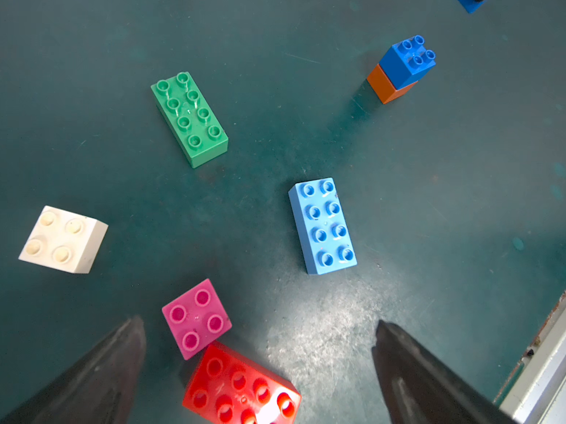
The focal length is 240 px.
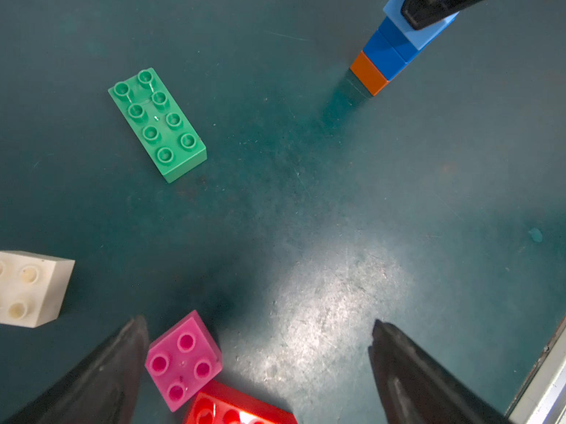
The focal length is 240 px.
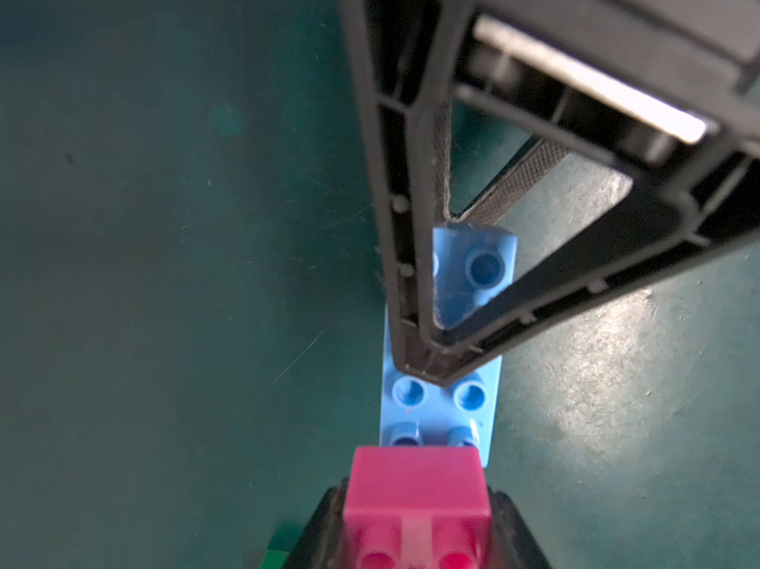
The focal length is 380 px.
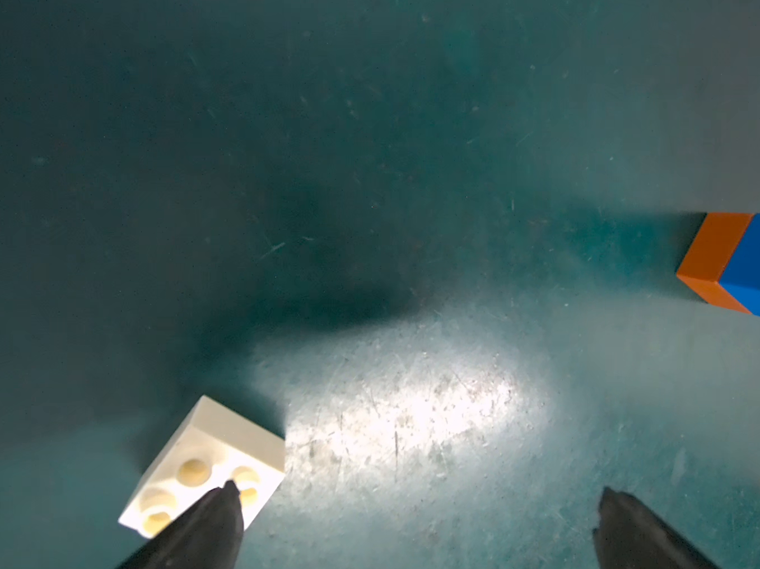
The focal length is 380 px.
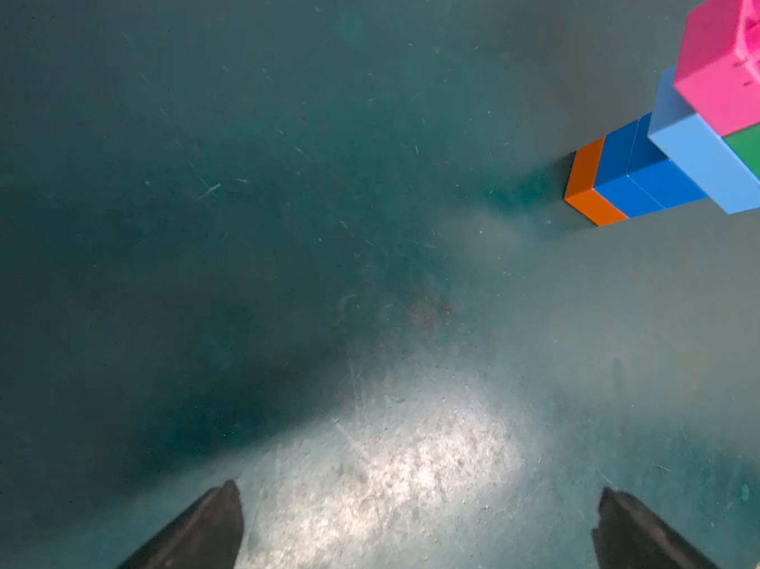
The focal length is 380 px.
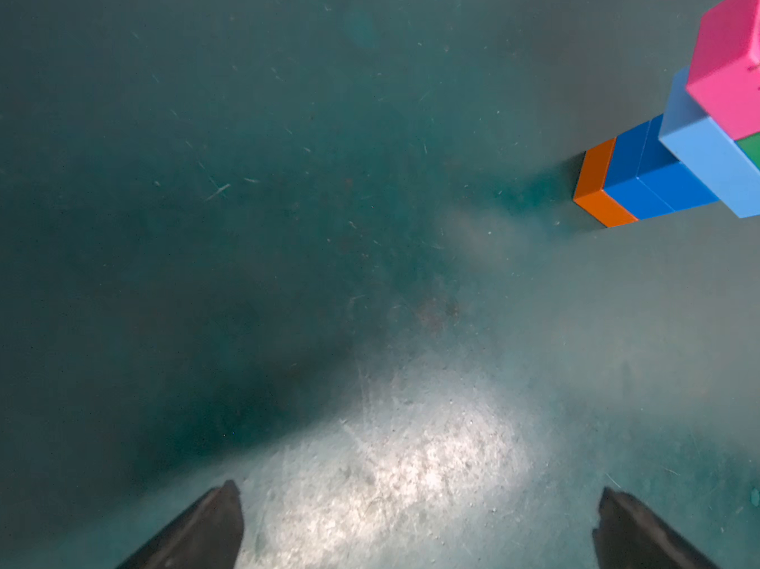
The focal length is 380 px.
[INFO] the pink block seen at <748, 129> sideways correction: right 111 mm
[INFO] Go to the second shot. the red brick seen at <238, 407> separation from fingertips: 66 mm
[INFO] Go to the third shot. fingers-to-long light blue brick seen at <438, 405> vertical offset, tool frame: up 13 mm
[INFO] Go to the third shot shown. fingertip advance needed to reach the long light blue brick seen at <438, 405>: 24 mm
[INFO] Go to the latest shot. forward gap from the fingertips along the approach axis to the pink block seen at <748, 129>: 76 mm
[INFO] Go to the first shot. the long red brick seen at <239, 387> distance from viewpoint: 137 mm
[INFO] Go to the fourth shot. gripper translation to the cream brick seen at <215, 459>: left 58 mm, then up 4 mm, then forward 13 mm
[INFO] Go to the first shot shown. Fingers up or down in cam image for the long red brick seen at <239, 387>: down
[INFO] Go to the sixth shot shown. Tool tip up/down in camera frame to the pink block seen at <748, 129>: up
